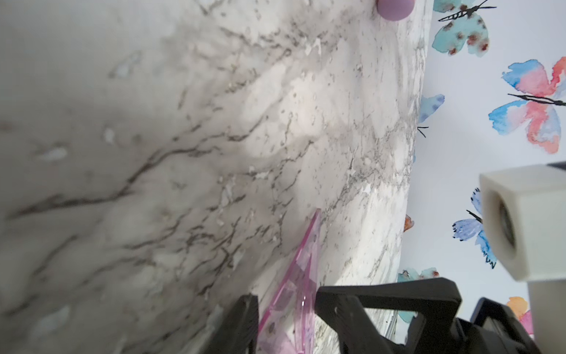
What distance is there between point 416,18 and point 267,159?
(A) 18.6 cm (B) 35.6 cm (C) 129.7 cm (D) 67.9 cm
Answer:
B
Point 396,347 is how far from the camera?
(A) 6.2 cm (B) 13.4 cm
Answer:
B
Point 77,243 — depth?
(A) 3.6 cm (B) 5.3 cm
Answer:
B
